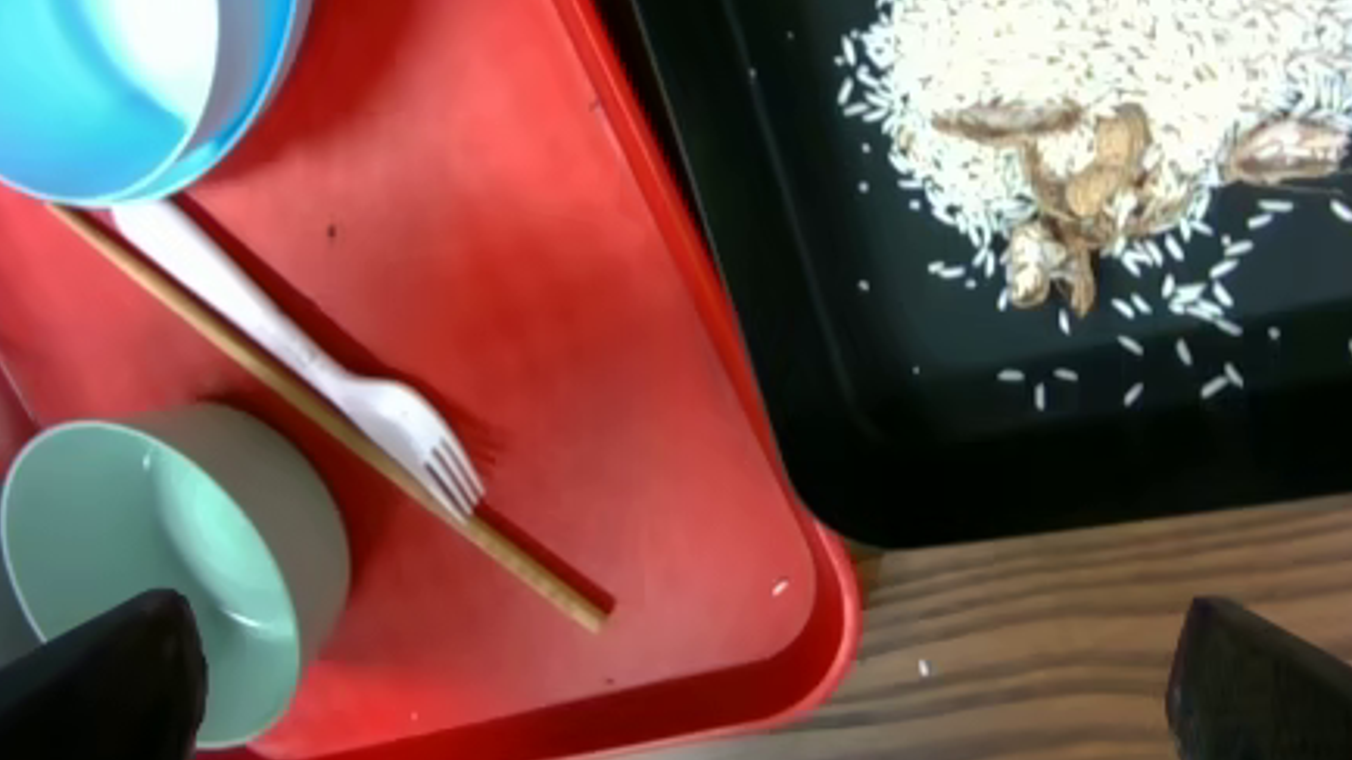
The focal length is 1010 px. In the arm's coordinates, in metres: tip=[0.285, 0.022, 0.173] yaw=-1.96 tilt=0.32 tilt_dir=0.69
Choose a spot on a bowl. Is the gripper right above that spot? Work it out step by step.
Bowl: at (157, 503)
Going straight down, the gripper lands at: (886, 222)
Gap right in the picture ~ -0.257 m
Gap up in the picture ~ -0.125 m
Picture right, in the arm's axes = (cos(yaw), sin(yaw)) = (cos(-1.96), sin(-1.96)) = (-0.379, -0.925)
Picture up, in the arm's axes = (-sin(yaw), cos(yaw)) = (0.925, -0.379)
Move = gap right * picture right + gap up * picture up = -0.257 * (-0.379, -0.925) + (-0.125) * (0.925, -0.379) = (-0.018, 0.285) m
New position = tip + move = (0.285, 0.022) + (-0.018, 0.285) = (0.267, 0.307) m
Distance to move = sqrt((-0.018)**2 + 0.285**2) = 0.286 m
Lined up (within 0.02 m)? 0.286 >= 0.02, so no
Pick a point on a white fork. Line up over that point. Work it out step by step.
White fork: at (387, 409)
Going straight down, the gripper lands at: (886, 222)
Gap right in the picture ~ -0.153 m
Gap up in the picture ~ -0.072 m
Picture right, in the arm's axes = (cos(yaw), sin(yaw)) = (cos(-1.96), sin(-1.96)) = (-0.379, -0.925)
Picture up, in the arm's axes = (-sin(yaw), cos(yaw)) = (0.925, -0.379)
Move = gap right * picture right + gap up * picture up = -0.153 * (-0.379, -0.925) + (-0.072) * (0.925, -0.379) = (-0.009, 0.169) m
New position = tip + move = (0.285, 0.022) + (-0.009, 0.169) = (0.276, 0.191) m
Distance to move = sqrt((-0.009)**2 + 0.169**2) = 0.169 m
Lined up before the move (within 0.02 m)? 0.169 >= 0.02, so no
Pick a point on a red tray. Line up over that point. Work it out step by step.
Red tray: at (440, 197)
Going straight down, the gripper lands at: (886, 222)
Gap right in the picture ~ -0.131 m
Gap up in the picture ~ -0.003 m
Picture right, in the arm's axes = (cos(yaw), sin(yaw)) = (cos(-1.96), sin(-1.96)) = (-0.379, -0.925)
Picture up, in the arm's axes = (-sin(yaw), cos(yaw)) = (0.925, -0.379)
Move = gap right * picture right + gap up * picture up = -0.131 * (-0.379, -0.925) + (-0.003) * (0.925, -0.379) = (0.047, 0.122) m
New position = tip + move = (0.285, 0.022) + (0.047, 0.122) = (0.332, 0.144) m
Distance to move = sqrt(0.047**2 + 0.122**2) = 0.131 m
Lined up before the move (within 0.02 m)? 0.131 >= 0.02, so no
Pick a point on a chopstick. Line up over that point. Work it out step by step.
Chopstick: at (110, 244)
Going straight down, the gripper lands at: (886, 222)
Gap right in the picture ~ -0.258 m
Gap up in the picture ~ -0.026 m
Picture right, in the arm's axes = (cos(yaw), sin(yaw)) = (cos(-1.96), sin(-1.96)) = (-0.379, -0.925)
Picture up, in the arm's axes = (-sin(yaw), cos(yaw)) = (0.925, -0.379)
Move = gap right * picture right + gap up * picture up = -0.258 * (-0.379, -0.925) + (-0.026) * (0.925, -0.379) = (0.074, 0.249) m
New position = tip + move = (0.285, 0.022) + (0.074, 0.249) = (0.359, 0.271) m
Distance to move = sqrt(0.074**2 + 0.249**2) = 0.260 m
Lined up before the move (within 0.02 m)? 0.260 >= 0.02, so no
